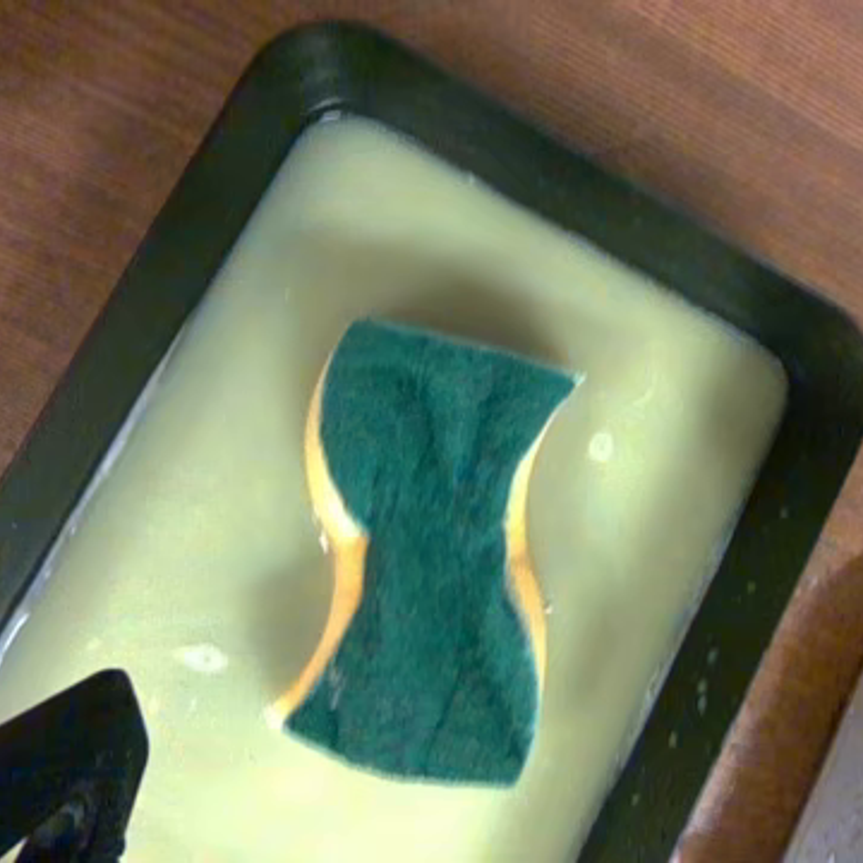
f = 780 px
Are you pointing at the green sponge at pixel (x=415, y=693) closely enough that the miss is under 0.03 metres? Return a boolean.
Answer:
false
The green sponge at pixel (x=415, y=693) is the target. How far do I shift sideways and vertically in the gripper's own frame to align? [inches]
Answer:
1.2 inches to the left, 3.0 inches down
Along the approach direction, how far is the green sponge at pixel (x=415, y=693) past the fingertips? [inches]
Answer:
3.2 inches
